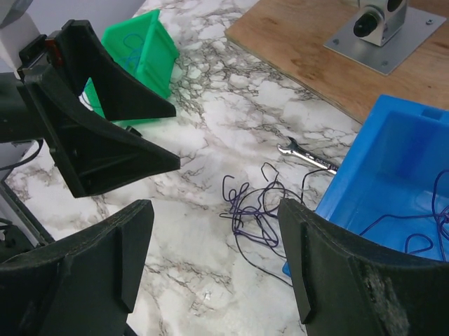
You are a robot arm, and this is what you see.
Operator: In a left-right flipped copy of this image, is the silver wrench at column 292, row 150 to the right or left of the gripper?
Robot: left
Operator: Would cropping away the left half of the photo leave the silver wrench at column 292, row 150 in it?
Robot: yes
